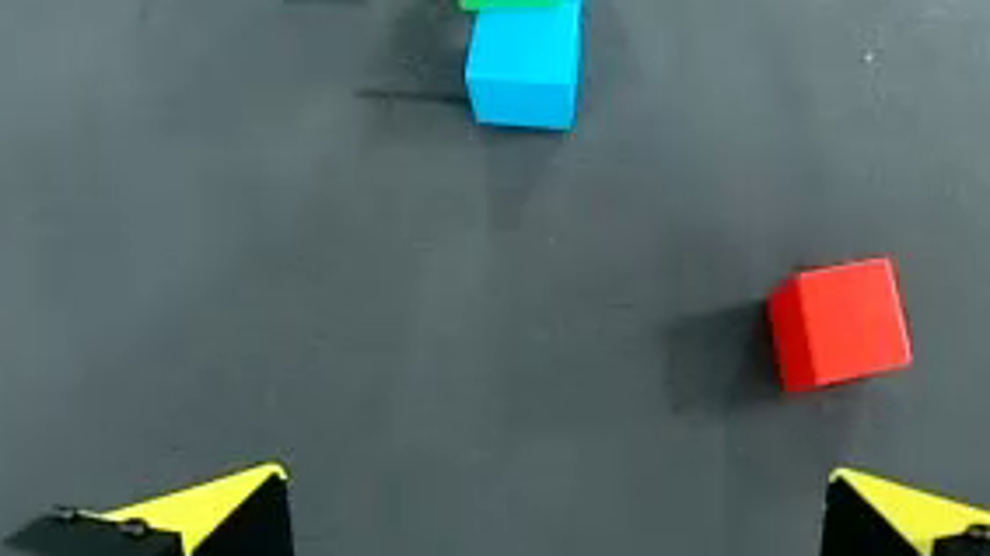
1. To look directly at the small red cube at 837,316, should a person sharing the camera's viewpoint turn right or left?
Right
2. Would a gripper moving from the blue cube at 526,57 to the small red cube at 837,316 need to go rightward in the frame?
Yes
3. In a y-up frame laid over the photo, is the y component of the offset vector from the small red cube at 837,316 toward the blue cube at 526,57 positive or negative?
Positive
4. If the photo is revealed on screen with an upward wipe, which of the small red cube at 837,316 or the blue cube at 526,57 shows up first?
The small red cube
